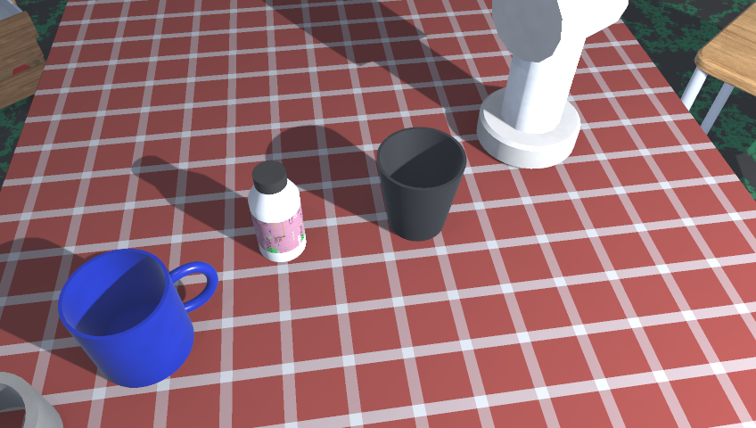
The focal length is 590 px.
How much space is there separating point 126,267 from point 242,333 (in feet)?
0.380

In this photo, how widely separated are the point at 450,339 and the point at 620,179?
0.942 feet

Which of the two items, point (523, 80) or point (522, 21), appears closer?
point (522, 21)

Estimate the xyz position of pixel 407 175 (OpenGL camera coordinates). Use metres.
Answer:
(0.031, 0.041, -0.622)

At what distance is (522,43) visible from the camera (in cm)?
57.8

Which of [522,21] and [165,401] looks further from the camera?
[522,21]

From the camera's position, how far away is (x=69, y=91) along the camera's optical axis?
0.766 m

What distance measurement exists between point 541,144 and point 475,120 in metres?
0.105

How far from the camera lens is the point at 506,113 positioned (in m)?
0.670

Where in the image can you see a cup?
[419, 168]

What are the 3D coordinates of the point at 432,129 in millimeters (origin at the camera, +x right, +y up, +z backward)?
(54, 83, -585)

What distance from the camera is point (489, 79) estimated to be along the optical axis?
78.5cm

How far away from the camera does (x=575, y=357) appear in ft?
1.736

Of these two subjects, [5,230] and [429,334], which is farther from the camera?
[5,230]

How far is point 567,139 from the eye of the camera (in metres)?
0.661

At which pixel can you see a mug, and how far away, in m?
(124, 303), 0.545 m

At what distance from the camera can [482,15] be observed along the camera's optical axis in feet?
2.901

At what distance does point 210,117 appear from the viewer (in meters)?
0.735

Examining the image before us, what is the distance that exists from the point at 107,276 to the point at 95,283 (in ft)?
0.035
